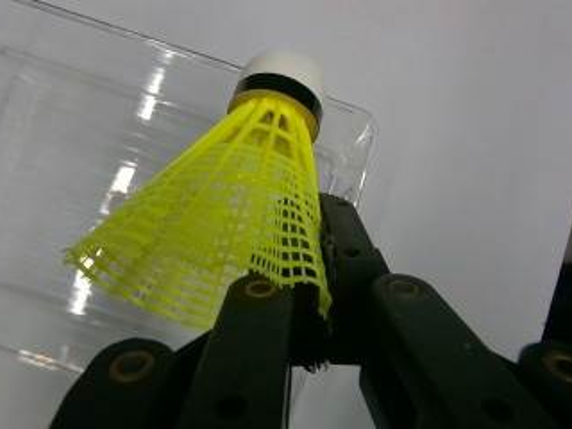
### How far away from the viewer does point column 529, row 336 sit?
26.5 cm

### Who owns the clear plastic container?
The photo can't show who owns the container.

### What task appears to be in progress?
Picking up or placing a shuttlecock

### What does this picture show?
A black gripper is at a yellow shuttlecock with a white tip, above a clear plastic tray on a pale surface.

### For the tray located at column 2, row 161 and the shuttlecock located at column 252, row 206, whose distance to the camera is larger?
The tray

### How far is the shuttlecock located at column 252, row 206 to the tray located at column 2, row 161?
23.8 cm

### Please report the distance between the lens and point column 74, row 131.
24.9 cm

